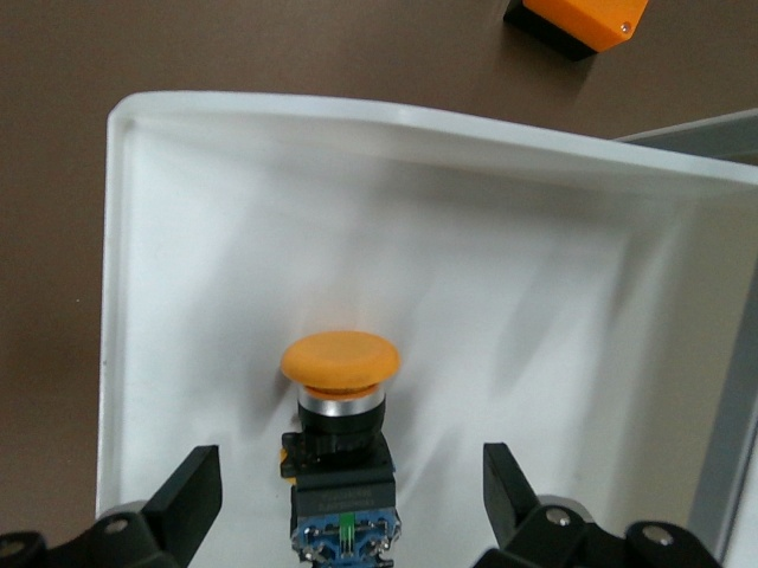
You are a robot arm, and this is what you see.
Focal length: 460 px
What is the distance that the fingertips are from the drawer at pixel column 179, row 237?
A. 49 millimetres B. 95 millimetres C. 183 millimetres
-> B.
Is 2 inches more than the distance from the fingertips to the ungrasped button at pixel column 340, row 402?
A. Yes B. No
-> A.
